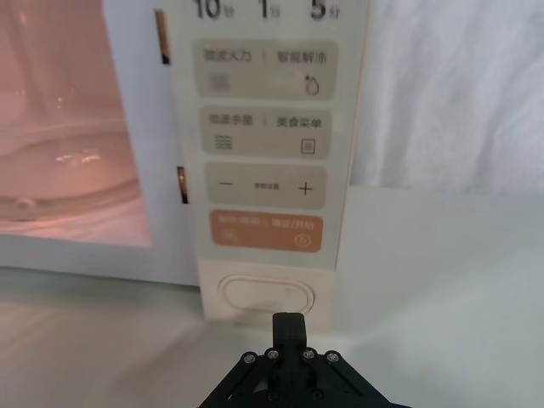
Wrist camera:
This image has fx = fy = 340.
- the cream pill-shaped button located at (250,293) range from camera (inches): 7.9
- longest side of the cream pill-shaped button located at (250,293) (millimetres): 57
